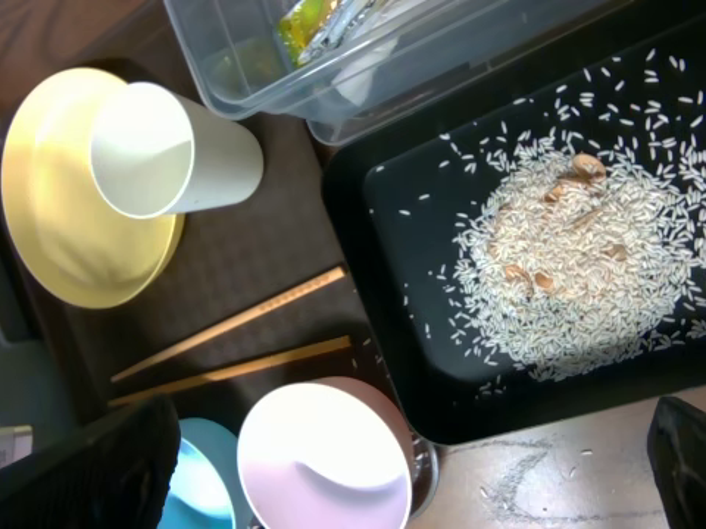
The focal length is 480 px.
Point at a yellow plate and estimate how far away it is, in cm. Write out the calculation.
Pixel: (96, 254)
Endpoints: (37, 87), (127, 299)
Span in pixels = √((127 − 37)² + (299 − 87)²) = 230 px
True span ≈ 18.1 cm
Distance = focal length × true span ÷ span in pixels = 480 × 18.1 ÷ 230 = 37.8 cm
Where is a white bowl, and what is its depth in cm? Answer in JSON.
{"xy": [325, 438], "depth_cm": 33.9}
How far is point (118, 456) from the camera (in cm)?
7.7
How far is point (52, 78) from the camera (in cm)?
36.4
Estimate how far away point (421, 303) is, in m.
0.313
